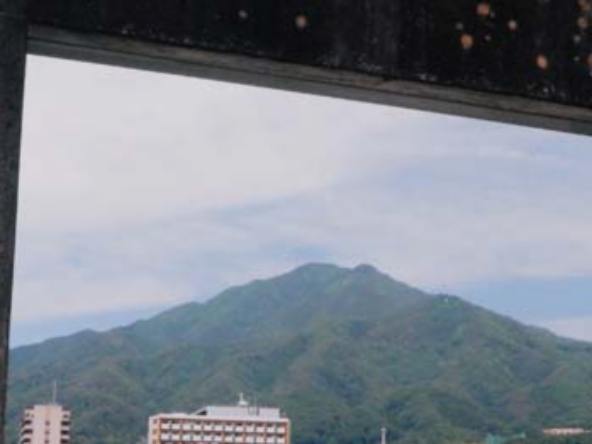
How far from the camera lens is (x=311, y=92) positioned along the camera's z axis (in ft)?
13.0

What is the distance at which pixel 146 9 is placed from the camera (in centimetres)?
361

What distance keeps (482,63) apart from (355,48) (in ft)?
1.25

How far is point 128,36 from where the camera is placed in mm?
3597

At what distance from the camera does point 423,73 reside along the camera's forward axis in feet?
12.7

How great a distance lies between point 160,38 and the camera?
3617 millimetres

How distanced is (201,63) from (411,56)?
571 millimetres

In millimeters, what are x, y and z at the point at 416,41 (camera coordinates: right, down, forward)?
(328, -492, 3870)

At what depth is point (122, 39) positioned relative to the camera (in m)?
3.61

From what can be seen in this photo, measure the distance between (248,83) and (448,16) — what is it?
1.91ft

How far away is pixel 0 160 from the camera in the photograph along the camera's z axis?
11.3ft

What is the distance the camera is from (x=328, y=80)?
3.86 m

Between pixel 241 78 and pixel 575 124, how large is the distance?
3.43 feet

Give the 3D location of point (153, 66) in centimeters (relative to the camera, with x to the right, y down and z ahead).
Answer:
(-38, -41, 380)

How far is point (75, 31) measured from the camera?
357 centimetres

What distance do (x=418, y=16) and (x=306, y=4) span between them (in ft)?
1.08

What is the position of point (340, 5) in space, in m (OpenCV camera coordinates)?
(0.12, -0.58, 3.80)

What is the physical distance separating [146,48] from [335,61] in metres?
0.50
